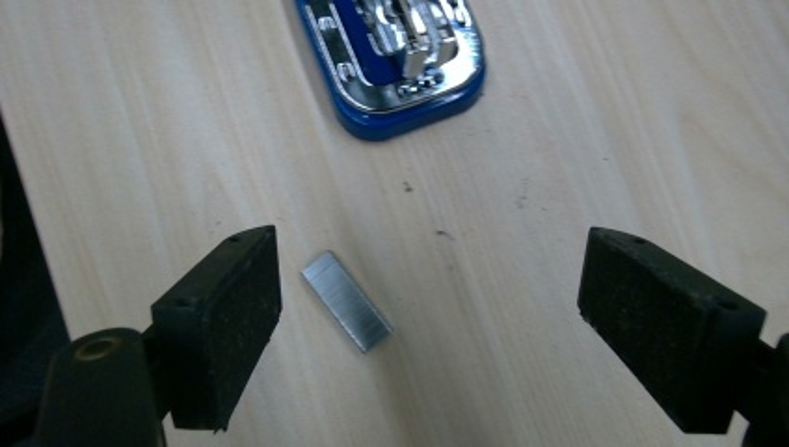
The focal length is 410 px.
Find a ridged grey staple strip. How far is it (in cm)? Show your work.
Pixel: (326, 276)
Edges: (315, 261), (378, 342)
Size in pixels = sqrt((378 - 315)**2 + (342 - 261)**2) = 103 px
Real size ~ 3.5 cm
Depth = focal length * real size / size in pixels = 410 * 3.5 / 103 = 13.9 cm
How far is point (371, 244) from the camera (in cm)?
14.7
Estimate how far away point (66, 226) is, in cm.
14.6
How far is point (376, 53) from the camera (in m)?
0.136
